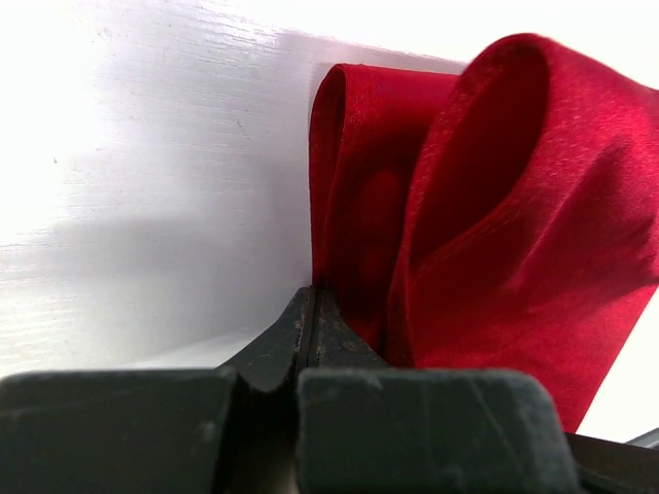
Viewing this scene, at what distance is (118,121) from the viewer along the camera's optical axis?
0.100 meters

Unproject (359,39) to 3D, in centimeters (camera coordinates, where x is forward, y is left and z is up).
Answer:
(11.6, -0.8, 6.2)

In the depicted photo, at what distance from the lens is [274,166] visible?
12.3cm

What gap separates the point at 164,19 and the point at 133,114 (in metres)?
0.024

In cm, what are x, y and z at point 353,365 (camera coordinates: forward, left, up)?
(7.8, -0.4, -2.2)

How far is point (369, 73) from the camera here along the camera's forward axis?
11.7 centimetres

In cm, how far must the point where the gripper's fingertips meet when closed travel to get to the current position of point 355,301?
1.5

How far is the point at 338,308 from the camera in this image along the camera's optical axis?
12.0 cm

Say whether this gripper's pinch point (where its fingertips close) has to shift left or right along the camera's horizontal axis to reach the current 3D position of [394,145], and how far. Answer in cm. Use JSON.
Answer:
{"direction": "right", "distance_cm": 2.6}

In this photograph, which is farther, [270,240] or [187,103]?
[270,240]

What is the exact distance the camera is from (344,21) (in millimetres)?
112

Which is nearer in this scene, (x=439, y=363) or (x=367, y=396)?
(x=367, y=396)

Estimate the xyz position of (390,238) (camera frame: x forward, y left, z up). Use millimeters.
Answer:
(145, -21, 5)

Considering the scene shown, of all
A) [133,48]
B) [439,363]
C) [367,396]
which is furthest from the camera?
[439,363]

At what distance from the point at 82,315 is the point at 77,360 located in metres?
0.017

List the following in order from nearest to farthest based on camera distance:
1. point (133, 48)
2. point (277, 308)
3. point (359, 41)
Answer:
point (133, 48) < point (359, 41) < point (277, 308)

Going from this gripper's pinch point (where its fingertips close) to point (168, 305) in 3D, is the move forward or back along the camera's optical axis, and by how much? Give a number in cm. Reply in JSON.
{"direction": "back", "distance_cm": 2.0}

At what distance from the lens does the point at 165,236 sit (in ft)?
0.389

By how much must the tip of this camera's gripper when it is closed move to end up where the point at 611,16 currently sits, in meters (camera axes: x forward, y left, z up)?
(0.003, -0.112, 0.106)

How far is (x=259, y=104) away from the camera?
0.113m

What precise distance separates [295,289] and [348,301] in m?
0.020

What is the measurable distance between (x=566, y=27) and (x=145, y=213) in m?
0.159

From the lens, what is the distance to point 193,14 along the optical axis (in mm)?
96

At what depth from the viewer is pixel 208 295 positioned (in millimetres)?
134

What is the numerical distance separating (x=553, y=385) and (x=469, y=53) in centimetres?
19.9

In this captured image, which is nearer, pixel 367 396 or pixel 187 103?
pixel 367 396
